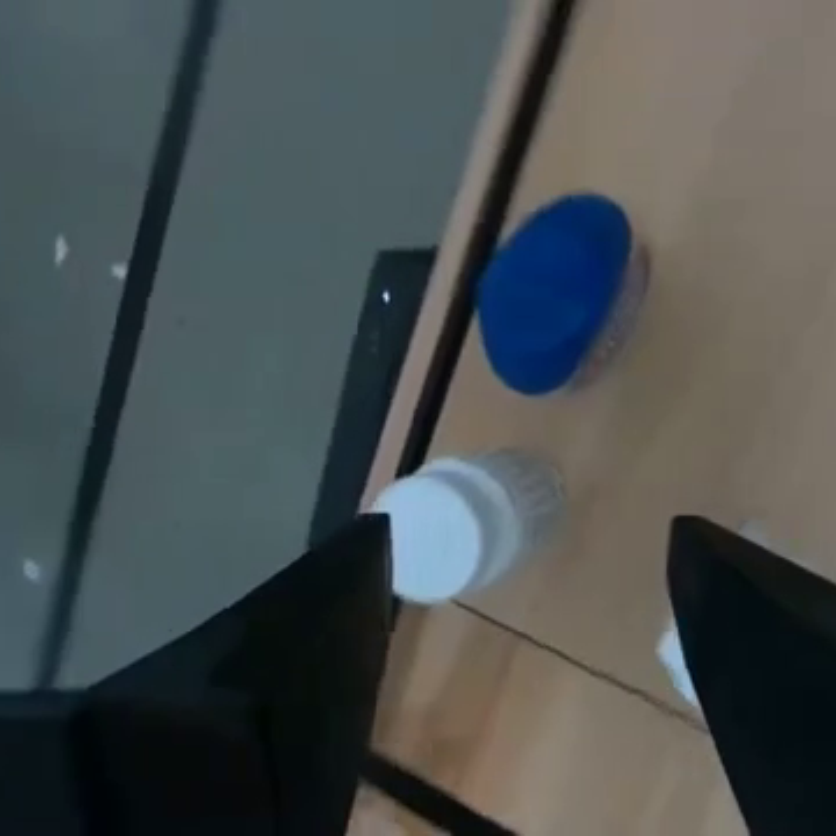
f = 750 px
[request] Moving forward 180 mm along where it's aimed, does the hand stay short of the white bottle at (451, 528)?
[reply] No.
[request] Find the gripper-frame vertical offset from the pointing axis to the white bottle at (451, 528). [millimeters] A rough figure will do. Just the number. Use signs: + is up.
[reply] -61
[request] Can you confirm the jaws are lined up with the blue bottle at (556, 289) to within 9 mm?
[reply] No.
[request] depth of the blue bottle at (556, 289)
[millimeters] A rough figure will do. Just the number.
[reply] 233
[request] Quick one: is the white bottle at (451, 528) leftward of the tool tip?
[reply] Yes.
